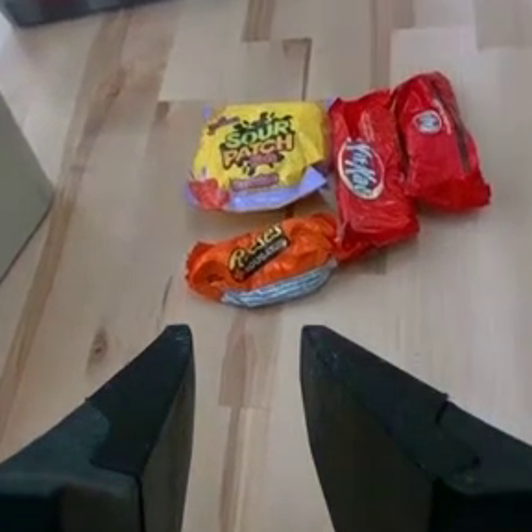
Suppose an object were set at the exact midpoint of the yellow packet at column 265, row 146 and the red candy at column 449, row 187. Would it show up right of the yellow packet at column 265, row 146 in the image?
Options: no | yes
yes
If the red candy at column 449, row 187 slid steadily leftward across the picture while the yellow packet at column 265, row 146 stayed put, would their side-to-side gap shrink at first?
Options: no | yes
yes
